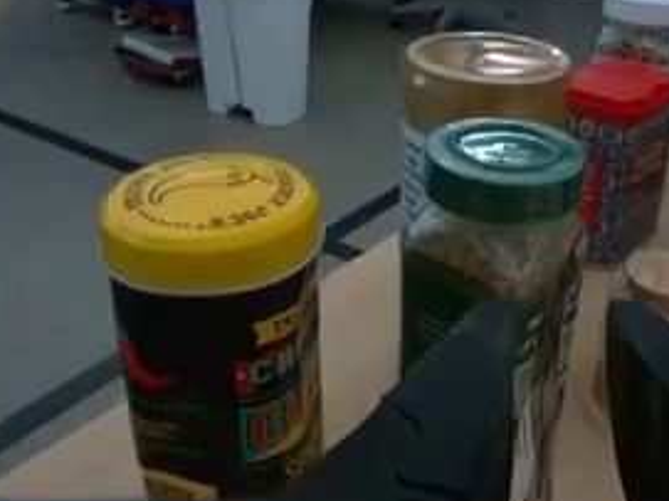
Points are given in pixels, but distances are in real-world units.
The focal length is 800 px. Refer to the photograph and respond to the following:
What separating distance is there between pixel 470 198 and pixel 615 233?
0.165 meters

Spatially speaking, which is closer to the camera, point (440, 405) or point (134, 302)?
point (440, 405)

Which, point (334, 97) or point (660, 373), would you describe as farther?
point (334, 97)

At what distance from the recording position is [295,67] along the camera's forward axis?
2858 mm

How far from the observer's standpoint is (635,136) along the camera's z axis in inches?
12.92

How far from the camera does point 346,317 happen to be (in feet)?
1.139

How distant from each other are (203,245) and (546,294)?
0.318 ft

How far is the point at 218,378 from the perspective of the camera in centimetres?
19.0

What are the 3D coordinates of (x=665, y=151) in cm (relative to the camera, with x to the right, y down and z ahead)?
(15.5, -4.6, 35.3)

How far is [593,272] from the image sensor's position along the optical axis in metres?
0.353

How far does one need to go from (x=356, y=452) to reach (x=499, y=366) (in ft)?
0.072

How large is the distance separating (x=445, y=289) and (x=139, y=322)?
8.3 centimetres

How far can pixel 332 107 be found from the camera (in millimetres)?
3025

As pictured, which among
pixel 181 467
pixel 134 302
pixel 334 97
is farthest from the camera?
pixel 334 97

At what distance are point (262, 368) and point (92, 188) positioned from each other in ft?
7.745

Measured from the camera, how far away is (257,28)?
273.1 cm

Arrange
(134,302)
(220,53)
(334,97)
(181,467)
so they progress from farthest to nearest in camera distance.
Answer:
(334,97) > (220,53) > (181,467) > (134,302)

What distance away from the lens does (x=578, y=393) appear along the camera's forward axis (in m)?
0.286

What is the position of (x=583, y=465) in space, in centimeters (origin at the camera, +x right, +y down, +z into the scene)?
(8.2, 7.1, 25.6)

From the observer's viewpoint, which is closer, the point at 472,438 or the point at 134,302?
the point at 472,438

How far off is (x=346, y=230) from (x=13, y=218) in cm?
86.9

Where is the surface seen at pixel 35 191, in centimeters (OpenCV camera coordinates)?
(-81.9, -17.1, 243.5)

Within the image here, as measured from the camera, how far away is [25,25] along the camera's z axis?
150.38 inches
